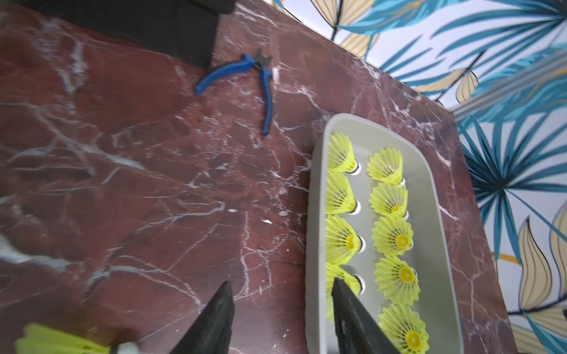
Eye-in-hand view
Operator: fingertips to the neon yellow-green shuttlecock seen at 396,275, forward component along the gripper's axis only?
(A) 26.0 cm
(B) 15.6 cm
(C) 43.3 cm
Robot: B
Operator: Along the tool's pointing axis, how far past the tip is the grey tray seen at 371,137?
(A) 133.6 cm
(B) 13.7 cm
(C) 62.6 cm
(D) 29.3 cm
Robot: D
Operator: What's the horizontal offset of the neon yellow-green shuttlecock seen at 396,275 from the tool tip in this view?
(A) right 18.5 cm
(B) left 18.5 cm
Robot: A
